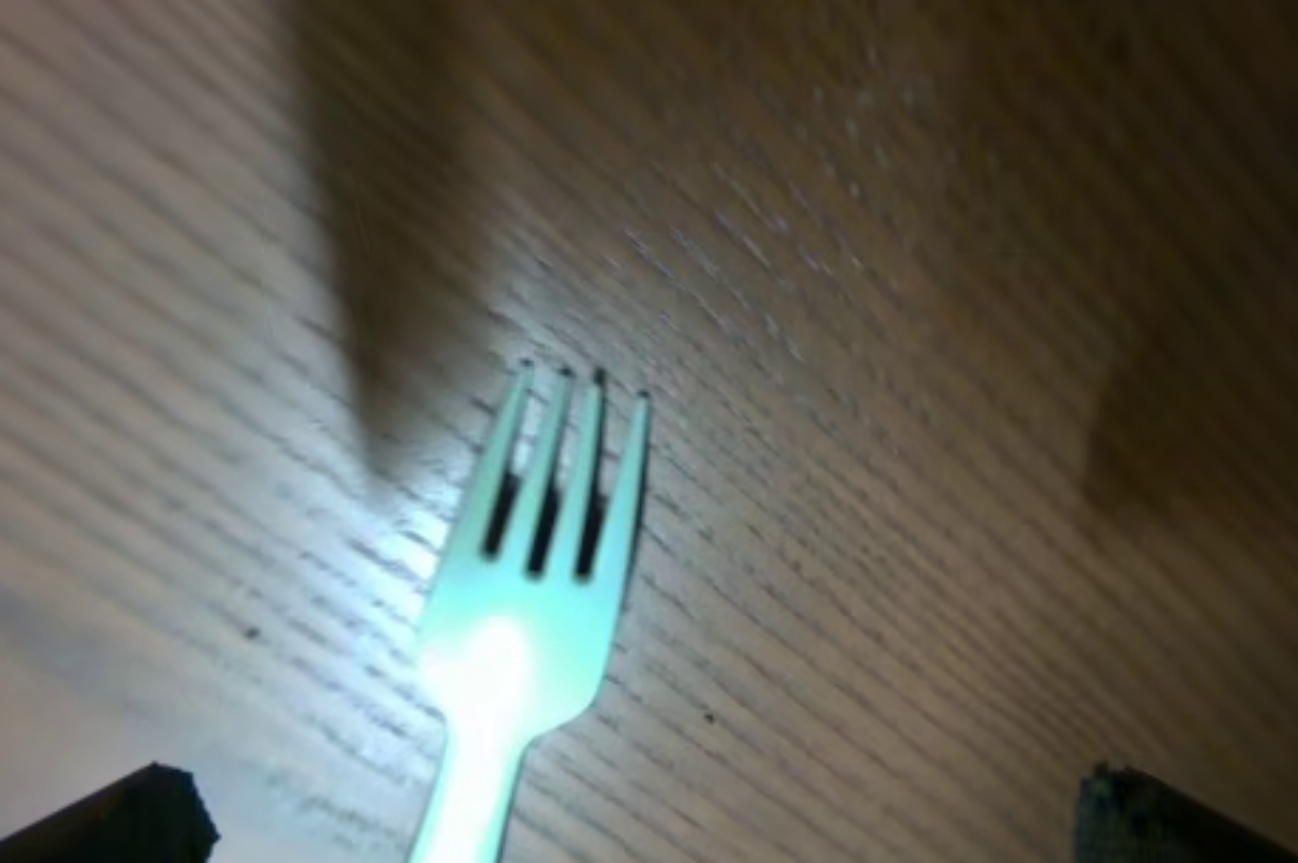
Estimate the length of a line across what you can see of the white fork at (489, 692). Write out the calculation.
Actual size ~ 2.2 cm
Opposite edges: (421, 675), (572, 714)
Apparent size = sqrt((572 - 421)**2 + (714 - 675)**2) = 156 px
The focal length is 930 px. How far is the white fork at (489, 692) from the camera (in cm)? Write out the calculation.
Distance from the camera = focal length * actual size / apparent size = 930 * 2.2 / 156 = 13.1 cm
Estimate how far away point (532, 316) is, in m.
0.12
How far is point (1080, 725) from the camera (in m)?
0.14
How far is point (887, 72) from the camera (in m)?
0.10
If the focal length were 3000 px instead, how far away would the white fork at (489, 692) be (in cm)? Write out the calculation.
Distance from the camera = focal length * actual size / apparent size = 3000 * 2.2 / 156 = 42.3 cm
